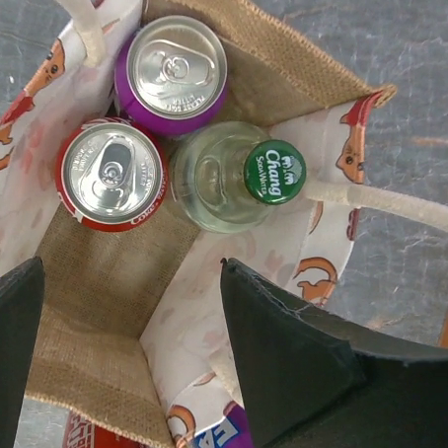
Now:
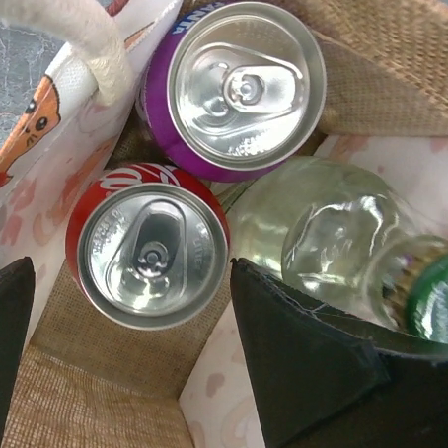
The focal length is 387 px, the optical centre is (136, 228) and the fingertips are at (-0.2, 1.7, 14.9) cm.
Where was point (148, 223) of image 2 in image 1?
[109, 149]
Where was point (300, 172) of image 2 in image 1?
[215, 128]
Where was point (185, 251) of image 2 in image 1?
[134, 170]
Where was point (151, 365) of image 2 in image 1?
[119, 311]
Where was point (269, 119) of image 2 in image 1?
[192, 88]
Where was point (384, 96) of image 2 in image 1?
[270, 82]
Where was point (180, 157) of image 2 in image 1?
[135, 112]
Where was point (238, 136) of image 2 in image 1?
[172, 98]
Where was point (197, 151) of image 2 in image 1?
[146, 106]
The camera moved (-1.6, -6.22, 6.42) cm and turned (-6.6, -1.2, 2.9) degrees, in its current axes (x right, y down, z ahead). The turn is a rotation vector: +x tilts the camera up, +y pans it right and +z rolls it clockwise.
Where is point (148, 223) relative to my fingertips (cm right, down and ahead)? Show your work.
Match in image 1: (109, 149)
Lens distortion: small
Corrected for the turn = (109, 149) rotated by (6.6, 1.2, -2.9) degrees = (111, 103)
Shift in y = 103 - 223 = -120 px
Pixels from centre = 103 - 228 = -125 px
Depth = (focal length * move down - pixels from centre * move ahead) / shift = (387 * (-6.22) - (-125) * 6.42) / (-120) = (-2407.14 - (-802.5)) / (-120) = -1604.64 / (-120) = 13.4 cm
Right of the camera = (x - centre x) * depth / focal length = (148 - 136) * 13.4 / 387 = 0.4 cm
Down from the camera = (y - centre y) * depth / focal length = (223 - 228) * 13.4 / 387 = -0.2 cm
From the fingertips = (right, down, depth) - fingertips = (0.4, -0.2, 13.4) - (-0.2, 1.7, 14.9) = (0.6, -1.9, -1.5) cm
Between the fingers? no
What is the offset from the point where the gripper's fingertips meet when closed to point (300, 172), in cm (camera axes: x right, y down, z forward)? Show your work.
Match in image 1: (215, 128)
Lens distortion: small
Corrected for the turn = (215, 128) rotated by (6.6, 1.2, -2.9) degrees = (220, 74)
Shift in y = 74 - 172 = -98 px
Pixels from centre = 74 - 228 = -154 px
Depth = (focal length * move down - pixels from centre * move ahead) / shift = (387 * (-6.22) - (-154) * 6.42) / (-98) = (-2407.14 - (-988.68)) / (-98) = -1418.46 / (-98) = 14.5 cm
Right of the camera = (x - centre x) * depth / focal length = (300 - 136) * 14.5 / 387 = 6.1 cm
Down from the camera = (y - centre y) * depth / focal length = (172 - 228) * 14.5 / 387 = -2.1 cm
From the fingertips = (right, down, depth) - fingertips = (6.1, -2.1, 14.5) - (-0.2, 1.7, 14.9) = (6.3, -3.8, -0.4) cm
Between the fingers? no
